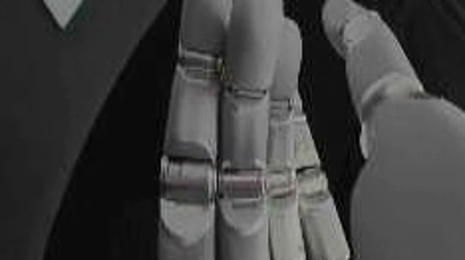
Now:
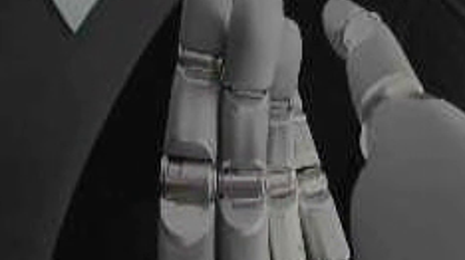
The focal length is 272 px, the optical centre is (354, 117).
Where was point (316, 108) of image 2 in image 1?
[316, 107]
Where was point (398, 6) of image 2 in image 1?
[397, 6]
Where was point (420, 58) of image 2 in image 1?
[418, 58]
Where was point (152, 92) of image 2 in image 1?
[146, 91]
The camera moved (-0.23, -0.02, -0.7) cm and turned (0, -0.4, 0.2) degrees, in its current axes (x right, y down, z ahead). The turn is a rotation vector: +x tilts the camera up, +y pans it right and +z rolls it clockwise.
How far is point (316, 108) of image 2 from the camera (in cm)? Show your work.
Match in image 1: (316, 107)
Lens distortion: small
Without the rotation = (316, 107) rotated by (0, 0.4, -0.2) degrees = (318, 107)
Disparity in x = 318 - 316 = 2 px, too small to triangulate
Estimated depth: about 67.9 cm
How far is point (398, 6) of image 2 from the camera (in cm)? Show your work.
Match in image 1: (397, 6)
Lens distortion: too large to triangulate
Estimated depth: about 86.8 cm
